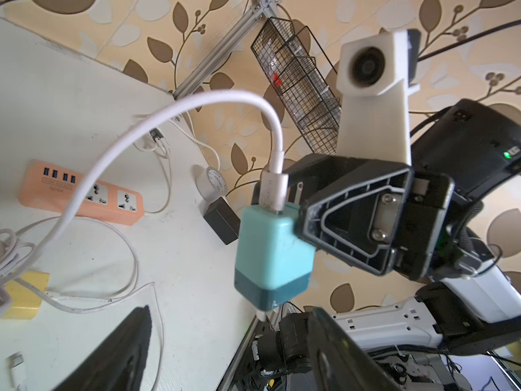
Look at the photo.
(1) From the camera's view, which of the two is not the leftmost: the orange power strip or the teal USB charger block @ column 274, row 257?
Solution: the teal USB charger block
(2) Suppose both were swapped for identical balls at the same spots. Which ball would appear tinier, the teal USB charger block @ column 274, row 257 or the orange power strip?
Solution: the orange power strip
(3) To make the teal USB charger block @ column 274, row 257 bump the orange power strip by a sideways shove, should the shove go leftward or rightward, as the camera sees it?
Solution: leftward
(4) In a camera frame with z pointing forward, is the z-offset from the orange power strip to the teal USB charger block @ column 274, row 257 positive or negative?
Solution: negative
